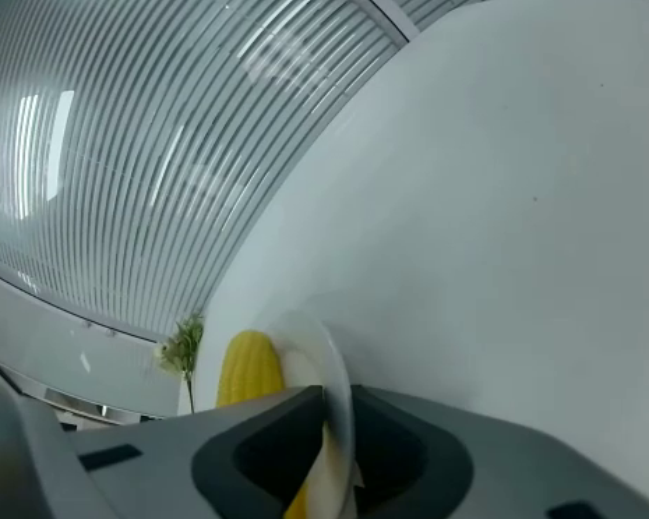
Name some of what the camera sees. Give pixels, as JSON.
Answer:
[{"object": "corn", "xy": [250, 366]}, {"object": "plate", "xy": [317, 352]}]

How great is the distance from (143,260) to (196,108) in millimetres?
378

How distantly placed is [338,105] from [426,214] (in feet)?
1.22

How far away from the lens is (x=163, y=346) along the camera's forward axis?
462mm

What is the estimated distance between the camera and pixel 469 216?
8.5 cm

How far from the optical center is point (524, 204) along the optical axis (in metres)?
0.07

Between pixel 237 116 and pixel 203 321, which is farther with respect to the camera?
pixel 203 321

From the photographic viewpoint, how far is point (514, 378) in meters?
0.05

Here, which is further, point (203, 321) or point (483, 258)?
point (203, 321)

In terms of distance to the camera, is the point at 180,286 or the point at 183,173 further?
the point at 180,286

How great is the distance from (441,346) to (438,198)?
0.07 meters

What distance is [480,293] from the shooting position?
69 mm

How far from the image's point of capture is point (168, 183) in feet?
1.22

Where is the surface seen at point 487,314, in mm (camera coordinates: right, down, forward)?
(60, 19, 64)

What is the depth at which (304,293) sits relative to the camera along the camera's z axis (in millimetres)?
168

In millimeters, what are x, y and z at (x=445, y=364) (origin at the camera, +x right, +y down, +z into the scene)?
(47, 40, 68)

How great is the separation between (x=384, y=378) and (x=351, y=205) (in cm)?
12.8

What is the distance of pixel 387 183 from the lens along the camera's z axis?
143 mm
